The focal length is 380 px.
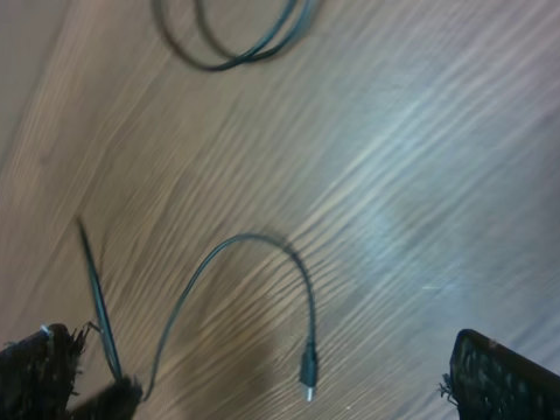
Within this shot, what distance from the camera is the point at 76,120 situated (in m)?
0.443

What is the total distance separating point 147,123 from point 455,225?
0.307m

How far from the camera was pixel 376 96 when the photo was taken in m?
0.286

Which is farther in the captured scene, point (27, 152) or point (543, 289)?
point (27, 152)

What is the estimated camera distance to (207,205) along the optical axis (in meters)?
0.366

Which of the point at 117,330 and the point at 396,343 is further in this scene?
the point at 117,330

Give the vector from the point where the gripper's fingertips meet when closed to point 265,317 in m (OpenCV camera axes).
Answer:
(-0.011, 0.065, 0.254)

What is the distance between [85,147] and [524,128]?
1.422 ft

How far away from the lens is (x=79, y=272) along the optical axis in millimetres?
466

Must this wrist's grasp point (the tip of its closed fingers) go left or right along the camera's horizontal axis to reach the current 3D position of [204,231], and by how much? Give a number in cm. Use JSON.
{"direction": "left", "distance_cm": 7.1}

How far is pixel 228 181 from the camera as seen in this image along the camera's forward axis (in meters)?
0.353

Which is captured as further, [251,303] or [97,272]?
[97,272]

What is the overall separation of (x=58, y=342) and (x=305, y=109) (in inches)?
10.43

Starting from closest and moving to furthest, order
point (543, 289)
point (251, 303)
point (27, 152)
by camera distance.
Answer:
point (543, 289), point (251, 303), point (27, 152)

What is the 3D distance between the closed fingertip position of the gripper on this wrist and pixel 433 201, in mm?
217

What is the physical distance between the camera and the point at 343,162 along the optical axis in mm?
302

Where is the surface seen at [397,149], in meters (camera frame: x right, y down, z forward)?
(0.087, -0.045, 0.283)

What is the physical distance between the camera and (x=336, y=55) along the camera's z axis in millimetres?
297

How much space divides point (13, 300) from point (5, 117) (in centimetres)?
26.4

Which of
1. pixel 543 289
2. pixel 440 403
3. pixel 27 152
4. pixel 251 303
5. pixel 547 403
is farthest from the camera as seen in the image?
pixel 27 152

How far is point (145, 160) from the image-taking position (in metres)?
0.397

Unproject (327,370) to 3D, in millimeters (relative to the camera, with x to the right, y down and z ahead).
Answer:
(40, 137, 326)

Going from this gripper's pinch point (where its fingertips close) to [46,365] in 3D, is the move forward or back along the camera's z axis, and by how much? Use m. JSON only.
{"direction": "back", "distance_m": 0.017}

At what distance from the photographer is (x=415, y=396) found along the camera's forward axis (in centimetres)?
29.4

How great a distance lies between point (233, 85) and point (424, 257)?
0.217m

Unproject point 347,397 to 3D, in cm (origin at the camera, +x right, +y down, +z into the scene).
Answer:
(5.6, 15.8, 32.0)

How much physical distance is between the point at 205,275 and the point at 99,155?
193mm
